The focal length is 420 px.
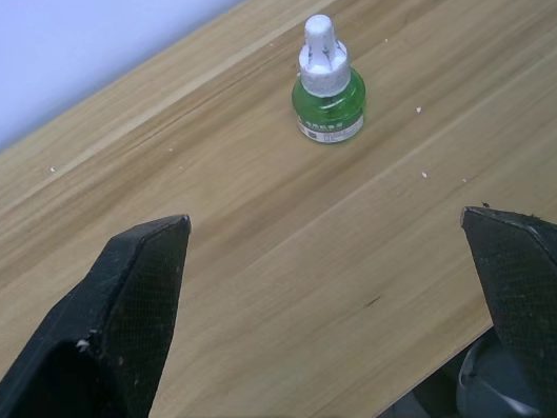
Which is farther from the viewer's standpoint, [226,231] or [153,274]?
[226,231]

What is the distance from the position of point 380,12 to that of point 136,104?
0.19 m

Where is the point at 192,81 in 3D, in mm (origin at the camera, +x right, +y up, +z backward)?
(-63, 93, -305)

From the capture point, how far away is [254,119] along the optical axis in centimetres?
27.8

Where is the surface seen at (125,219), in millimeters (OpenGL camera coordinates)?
(-94, -6, -261)

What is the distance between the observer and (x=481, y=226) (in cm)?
9.6

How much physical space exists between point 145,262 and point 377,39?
25.4cm

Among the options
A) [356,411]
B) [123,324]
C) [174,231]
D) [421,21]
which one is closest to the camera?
[123,324]

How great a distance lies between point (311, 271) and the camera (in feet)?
0.75

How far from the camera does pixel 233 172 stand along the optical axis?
0.26 meters

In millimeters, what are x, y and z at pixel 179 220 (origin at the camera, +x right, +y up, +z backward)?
(-23, -3, -100)

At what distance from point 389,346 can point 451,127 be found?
131 mm

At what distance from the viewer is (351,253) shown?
0.751ft

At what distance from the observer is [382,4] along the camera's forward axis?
290 mm

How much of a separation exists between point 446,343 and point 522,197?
90 millimetres

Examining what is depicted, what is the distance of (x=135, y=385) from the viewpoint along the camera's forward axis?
7.1 cm

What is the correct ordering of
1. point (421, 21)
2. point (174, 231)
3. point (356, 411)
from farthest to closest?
1. point (421, 21)
2. point (356, 411)
3. point (174, 231)

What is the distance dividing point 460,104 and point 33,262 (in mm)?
282

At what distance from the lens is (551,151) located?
0.745 feet

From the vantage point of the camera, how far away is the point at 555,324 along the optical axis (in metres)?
0.07

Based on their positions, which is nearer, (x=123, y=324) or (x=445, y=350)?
(x=123, y=324)

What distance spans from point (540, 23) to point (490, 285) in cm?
24.8

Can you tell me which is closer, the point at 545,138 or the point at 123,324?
the point at 123,324
